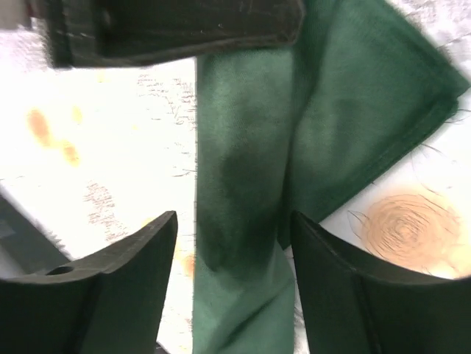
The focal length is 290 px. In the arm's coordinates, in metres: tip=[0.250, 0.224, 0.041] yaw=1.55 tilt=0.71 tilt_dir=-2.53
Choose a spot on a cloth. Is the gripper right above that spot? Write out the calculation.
Cloth: at (303, 123)
Going straight down, the gripper lands at: (233, 217)
Error right in the image ≈ 0.026 m
Error up in the image ≈ 0.047 m
Image right, in the arm's axes = (cos(yaw), sin(yaw)) = (cos(1.55), sin(1.55)) = (0.021, 1.000)
Image up, in the arm's axes = (-sin(yaw), cos(yaw)) = (-1.000, 0.021)
Move = error right × image right + error up × image up = 0.026 × (0.021, 1.000) + 0.047 × (-1.000, 0.021) = (-0.046, 0.027) m
Goal = tip + move = (0.250, 0.224) + (-0.046, 0.027) = (0.204, 0.251) m
Distance to move = √((-0.046)² + 0.027²) = 0.053 m
Lined up (within 0.02 m)? 0.053 ≥ 0.02, so no
